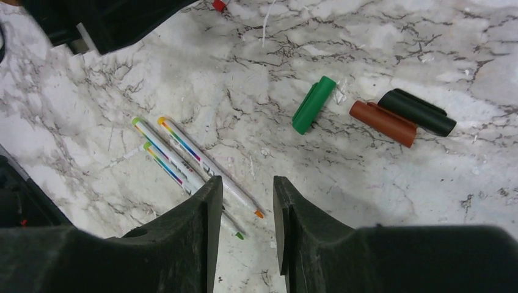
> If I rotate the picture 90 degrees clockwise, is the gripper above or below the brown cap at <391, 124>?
above
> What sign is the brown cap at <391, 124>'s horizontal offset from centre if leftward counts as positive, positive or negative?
negative
